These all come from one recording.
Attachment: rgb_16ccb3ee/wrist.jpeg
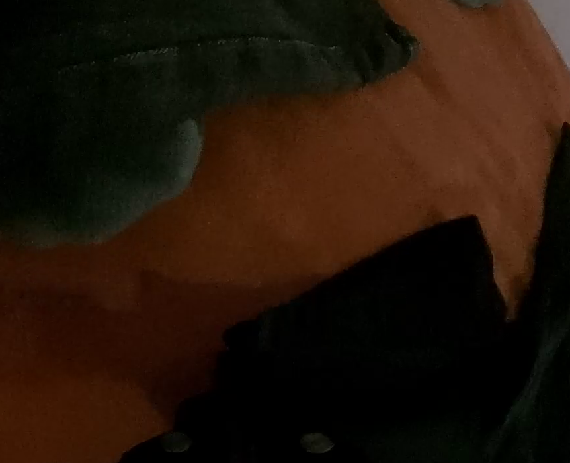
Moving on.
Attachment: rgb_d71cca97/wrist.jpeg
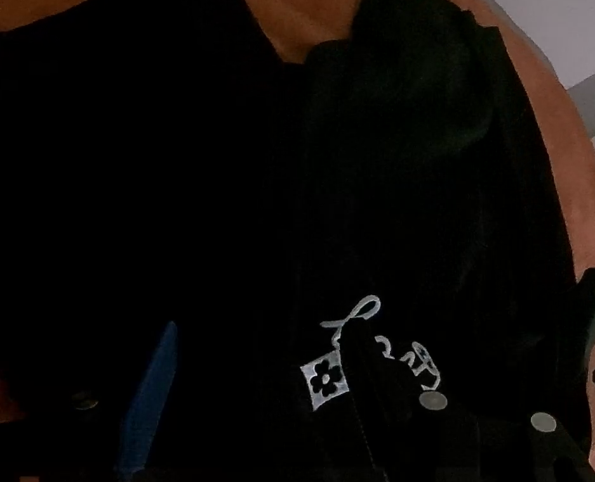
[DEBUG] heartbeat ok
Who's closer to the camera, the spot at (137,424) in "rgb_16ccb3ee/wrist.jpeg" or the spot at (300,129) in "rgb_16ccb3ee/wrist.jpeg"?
Should be the spot at (137,424) in "rgb_16ccb3ee/wrist.jpeg".
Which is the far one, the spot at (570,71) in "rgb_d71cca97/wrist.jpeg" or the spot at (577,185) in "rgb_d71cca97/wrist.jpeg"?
The spot at (570,71) in "rgb_d71cca97/wrist.jpeg" is the farther one.
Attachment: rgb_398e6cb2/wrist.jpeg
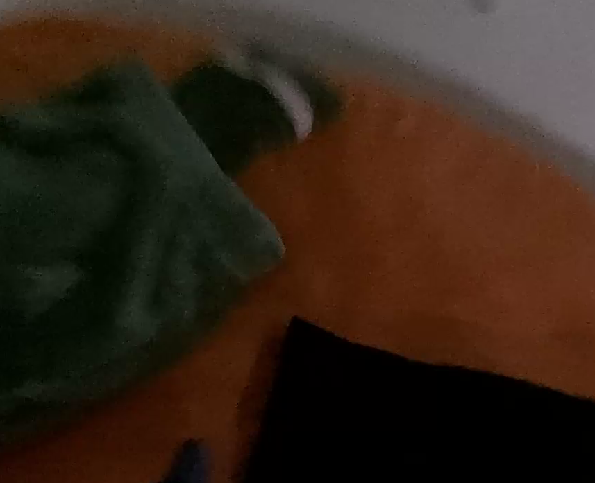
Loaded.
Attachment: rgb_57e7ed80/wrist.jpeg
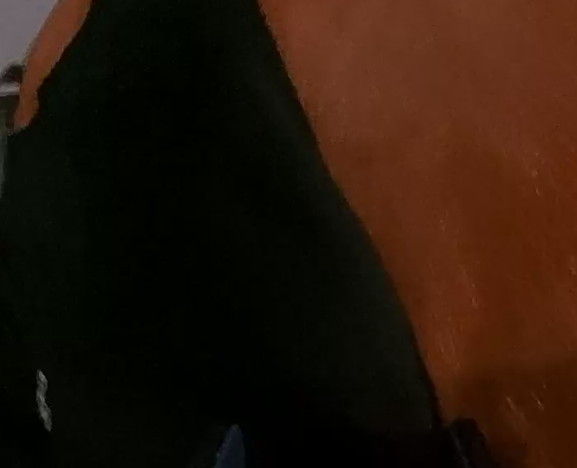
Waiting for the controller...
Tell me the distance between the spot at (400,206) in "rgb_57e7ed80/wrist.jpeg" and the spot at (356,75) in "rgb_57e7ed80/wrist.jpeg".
It comes to 2.7 inches.
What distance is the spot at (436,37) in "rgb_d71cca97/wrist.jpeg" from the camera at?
That's 13.4 inches.
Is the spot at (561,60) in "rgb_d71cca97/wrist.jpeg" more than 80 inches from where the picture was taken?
nope
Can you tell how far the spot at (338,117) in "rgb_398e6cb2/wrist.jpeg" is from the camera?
13.4 inches from the camera.
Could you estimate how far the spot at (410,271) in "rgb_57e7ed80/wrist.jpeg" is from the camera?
It's roughly 6.5 inches from the lens.
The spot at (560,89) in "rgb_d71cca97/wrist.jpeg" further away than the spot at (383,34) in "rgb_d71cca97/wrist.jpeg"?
yep
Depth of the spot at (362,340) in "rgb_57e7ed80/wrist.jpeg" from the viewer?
The depth is 6.6 inches.
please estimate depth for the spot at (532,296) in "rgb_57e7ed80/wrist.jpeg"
Maybe 5.2 inches.
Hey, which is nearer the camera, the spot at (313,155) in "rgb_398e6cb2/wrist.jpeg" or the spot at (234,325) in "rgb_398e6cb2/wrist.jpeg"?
Going with the spot at (234,325) in "rgb_398e6cb2/wrist.jpeg".
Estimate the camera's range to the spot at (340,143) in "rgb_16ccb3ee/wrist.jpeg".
It's 7.3 inches away.
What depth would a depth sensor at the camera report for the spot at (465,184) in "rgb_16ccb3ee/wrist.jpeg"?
9.4 inches or so.
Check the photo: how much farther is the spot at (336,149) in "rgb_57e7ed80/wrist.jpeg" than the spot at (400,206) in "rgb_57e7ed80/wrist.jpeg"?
1.2 inches, approximately.
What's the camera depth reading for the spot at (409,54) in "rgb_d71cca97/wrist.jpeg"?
I'd estimate 11.4 inches.
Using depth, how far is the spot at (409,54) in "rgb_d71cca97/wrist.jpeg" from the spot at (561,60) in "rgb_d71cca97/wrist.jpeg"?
That's roughly 39.7 inches.
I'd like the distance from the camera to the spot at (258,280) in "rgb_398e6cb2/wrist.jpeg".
That's 9.2 inches.
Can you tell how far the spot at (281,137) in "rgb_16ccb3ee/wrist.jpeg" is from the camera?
About 6.6 inches from the camera.
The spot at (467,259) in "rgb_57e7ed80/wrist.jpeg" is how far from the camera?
5.9 inches from the camera.
